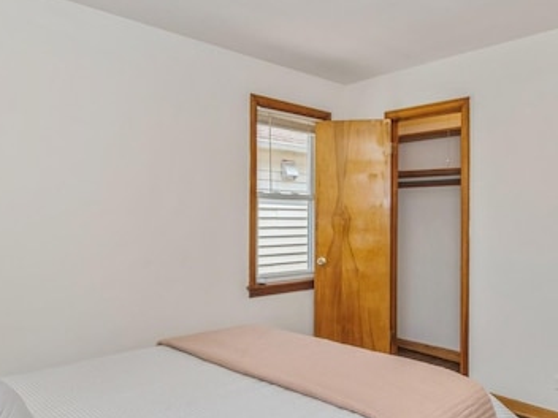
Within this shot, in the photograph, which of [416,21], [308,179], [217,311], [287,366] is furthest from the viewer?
[308,179]

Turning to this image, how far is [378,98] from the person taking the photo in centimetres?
395

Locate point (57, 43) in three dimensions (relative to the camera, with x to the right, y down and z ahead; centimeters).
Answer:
(-115, -87, 276)

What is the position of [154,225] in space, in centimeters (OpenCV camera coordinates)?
(-74, 11, 307)

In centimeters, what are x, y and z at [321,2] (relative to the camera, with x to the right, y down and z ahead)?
(23, -110, 264)

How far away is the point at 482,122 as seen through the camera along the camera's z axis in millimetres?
3262

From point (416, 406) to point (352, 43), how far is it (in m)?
2.39

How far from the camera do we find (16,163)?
2.61 metres

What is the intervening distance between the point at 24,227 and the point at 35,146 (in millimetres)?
417

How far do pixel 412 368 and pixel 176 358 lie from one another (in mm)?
1119

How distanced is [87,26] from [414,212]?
3.07 metres

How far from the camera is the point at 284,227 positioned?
3854 mm

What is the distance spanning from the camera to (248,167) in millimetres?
3524

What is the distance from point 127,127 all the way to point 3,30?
2.37 feet

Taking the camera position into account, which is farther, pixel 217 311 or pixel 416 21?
pixel 217 311

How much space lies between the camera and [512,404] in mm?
3040

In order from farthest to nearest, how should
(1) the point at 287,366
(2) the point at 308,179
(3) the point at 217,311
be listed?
(2) the point at 308,179 > (3) the point at 217,311 > (1) the point at 287,366

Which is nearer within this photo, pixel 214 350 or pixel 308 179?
pixel 214 350

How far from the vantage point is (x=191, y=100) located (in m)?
3.26

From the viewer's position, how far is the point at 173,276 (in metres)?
3.14

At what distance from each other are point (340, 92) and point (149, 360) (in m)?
2.75

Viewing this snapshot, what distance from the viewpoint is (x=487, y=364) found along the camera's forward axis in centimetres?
319

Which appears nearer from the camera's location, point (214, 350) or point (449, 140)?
point (214, 350)
